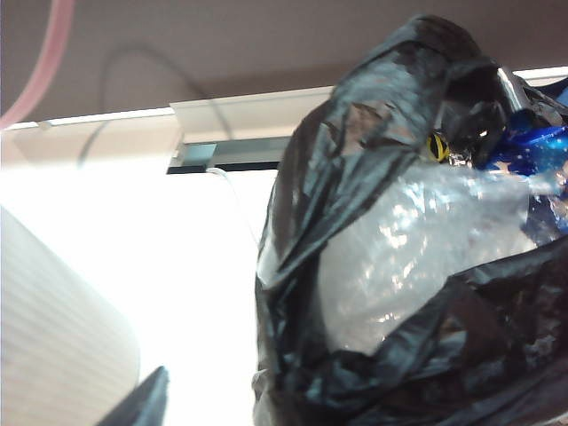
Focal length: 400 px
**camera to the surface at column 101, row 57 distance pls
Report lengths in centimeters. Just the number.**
61.7

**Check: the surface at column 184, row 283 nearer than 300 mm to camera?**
no

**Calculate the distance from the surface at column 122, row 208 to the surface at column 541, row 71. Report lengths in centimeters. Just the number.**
60.2

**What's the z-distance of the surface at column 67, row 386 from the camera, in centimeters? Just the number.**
32.7

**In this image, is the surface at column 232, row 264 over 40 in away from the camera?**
no

